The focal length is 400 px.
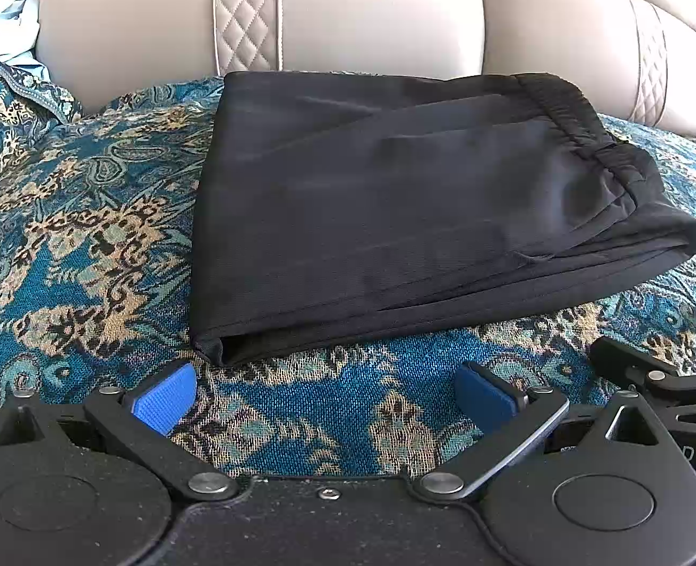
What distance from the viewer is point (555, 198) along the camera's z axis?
189 millimetres

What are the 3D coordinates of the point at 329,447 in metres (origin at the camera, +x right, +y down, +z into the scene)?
(-0.006, 0.058, 0.131)

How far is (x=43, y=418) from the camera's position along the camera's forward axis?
69 millimetres

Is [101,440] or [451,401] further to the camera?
[451,401]

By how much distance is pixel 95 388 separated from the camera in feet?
0.446

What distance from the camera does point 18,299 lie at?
159 millimetres

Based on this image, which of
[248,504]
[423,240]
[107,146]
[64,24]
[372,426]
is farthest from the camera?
[64,24]

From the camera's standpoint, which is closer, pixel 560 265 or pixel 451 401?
pixel 451 401

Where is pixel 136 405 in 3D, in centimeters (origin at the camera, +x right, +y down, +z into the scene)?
(-5.5, 3.3, 9.0)

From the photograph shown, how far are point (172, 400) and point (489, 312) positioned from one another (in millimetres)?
128

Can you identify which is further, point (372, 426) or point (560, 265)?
point (560, 265)

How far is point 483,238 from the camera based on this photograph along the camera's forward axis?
163 millimetres

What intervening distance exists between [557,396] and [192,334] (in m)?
0.118

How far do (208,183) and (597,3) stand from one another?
0.660 meters

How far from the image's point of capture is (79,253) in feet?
0.601

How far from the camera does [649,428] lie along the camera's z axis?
0.070 meters

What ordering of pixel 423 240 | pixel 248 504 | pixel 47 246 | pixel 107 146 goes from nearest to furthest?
pixel 248 504 < pixel 423 240 < pixel 47 246 < pixel 107 146

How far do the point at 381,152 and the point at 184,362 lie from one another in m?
0.150

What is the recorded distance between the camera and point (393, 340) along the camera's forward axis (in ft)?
0.526

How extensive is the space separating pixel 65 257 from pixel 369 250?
167mm

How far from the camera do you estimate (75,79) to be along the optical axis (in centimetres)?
41.3

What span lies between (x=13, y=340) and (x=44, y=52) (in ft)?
1.760

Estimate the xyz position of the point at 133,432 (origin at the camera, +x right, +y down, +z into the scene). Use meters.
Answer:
(-0.045, 0.032, 0.071)
